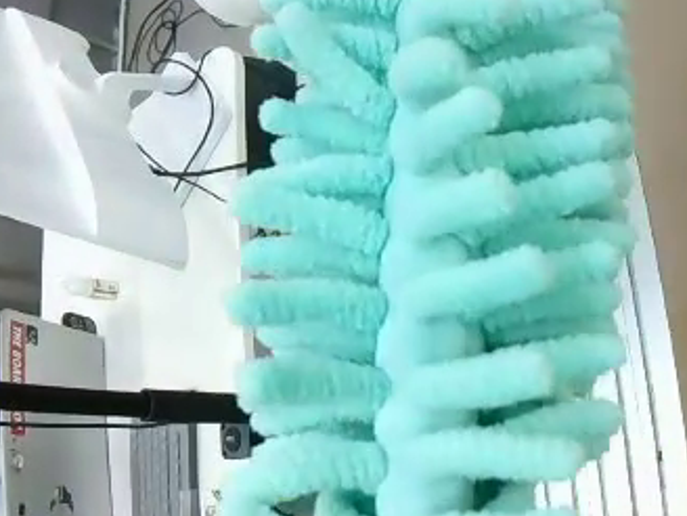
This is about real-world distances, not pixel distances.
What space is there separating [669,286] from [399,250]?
1.468ft

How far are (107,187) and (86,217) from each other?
0.161ft

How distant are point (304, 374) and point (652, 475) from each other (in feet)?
1.527

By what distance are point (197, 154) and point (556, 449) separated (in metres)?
0.935

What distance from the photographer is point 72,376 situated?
1021 mm

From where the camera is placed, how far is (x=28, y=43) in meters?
0.981

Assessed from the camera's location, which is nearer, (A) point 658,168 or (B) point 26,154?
(A) point 658,168

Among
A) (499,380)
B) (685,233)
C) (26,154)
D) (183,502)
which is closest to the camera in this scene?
(499,380)

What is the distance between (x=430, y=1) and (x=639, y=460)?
48.0 cm

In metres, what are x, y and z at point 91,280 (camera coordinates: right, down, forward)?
(-0.396, 0.035, 1.141)

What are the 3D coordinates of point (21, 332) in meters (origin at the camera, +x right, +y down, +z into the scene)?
(-0.436, 0.100, 0.959)

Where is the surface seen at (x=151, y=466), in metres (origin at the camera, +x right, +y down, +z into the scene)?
(-0.256, 0.274, 0.956)

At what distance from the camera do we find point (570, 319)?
0.106 meters

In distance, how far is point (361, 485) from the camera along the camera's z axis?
105mm

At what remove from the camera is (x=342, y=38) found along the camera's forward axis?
0.117 meters

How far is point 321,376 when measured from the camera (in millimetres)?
110

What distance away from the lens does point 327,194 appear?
116mm

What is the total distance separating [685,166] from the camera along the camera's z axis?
0.499 metres

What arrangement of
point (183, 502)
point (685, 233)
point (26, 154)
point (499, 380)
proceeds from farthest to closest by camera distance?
point (183, 502) > point (26, 154) > point (685, 233) > point (499, 380)

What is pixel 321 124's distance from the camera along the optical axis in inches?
4.66

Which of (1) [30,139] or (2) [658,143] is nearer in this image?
(2) [658,143]

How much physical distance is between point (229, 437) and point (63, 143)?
38.4 cm
